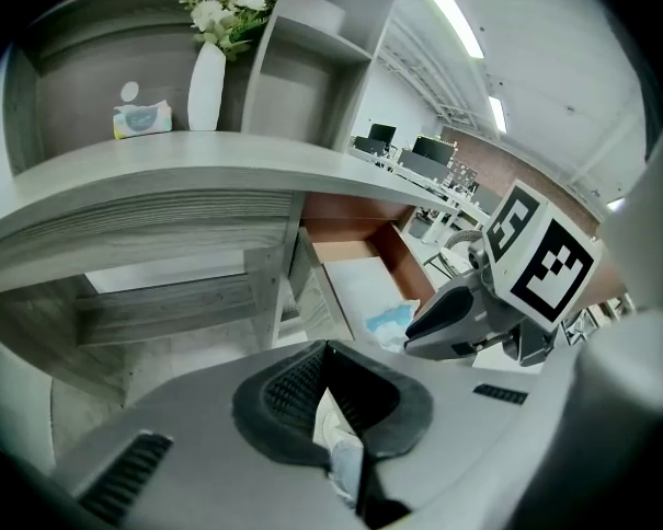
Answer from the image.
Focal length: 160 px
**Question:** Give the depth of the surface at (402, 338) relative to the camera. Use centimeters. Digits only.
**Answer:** 17

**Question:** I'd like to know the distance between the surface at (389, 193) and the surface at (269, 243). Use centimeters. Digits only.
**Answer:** 12

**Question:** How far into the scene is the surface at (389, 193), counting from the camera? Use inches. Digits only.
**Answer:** 5

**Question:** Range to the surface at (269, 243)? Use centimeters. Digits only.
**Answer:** 16

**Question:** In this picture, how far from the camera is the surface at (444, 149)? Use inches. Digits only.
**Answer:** 65

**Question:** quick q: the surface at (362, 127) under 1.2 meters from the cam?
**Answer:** Nope

